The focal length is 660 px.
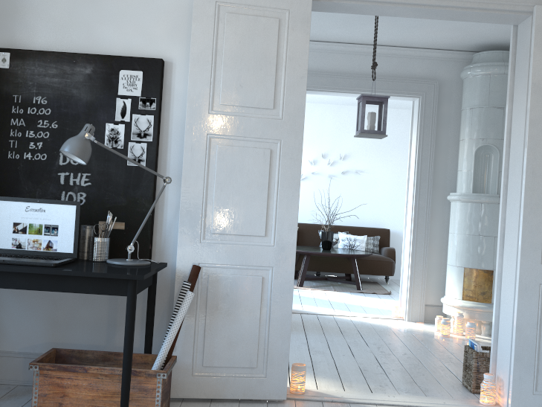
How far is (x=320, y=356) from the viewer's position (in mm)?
4971

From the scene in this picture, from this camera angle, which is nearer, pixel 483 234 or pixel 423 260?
pixel 483 234

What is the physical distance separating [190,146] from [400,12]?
149 centimetres

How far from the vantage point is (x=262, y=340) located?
12.2 ft

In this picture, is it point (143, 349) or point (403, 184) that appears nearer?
point (143, 349)

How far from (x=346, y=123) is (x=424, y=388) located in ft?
23.1

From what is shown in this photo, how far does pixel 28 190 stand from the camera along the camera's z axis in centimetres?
376

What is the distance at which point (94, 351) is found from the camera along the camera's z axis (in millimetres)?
3515

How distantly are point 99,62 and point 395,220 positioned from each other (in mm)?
7735

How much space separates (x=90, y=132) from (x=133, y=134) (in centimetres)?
43

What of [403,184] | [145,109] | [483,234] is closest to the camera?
[145,109]

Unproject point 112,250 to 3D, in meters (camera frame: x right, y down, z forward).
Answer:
(-0.90, 0.27, 3.76)

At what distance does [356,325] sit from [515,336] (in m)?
2.73

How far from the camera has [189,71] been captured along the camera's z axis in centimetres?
364

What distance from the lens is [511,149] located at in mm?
3989

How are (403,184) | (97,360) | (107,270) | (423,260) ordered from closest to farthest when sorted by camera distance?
(107,270) → (97,360) → (423,260) → (403,184)

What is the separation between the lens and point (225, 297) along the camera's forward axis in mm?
3681

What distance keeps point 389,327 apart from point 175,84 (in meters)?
3.63

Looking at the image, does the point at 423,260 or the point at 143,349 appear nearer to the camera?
the point at 143,349

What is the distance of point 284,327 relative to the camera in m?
3.73

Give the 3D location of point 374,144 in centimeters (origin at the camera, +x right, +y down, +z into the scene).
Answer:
(170, -97, 1081)

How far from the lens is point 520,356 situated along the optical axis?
3.72m

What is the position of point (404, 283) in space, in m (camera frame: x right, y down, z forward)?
(1.41, 0.84, 6.94)
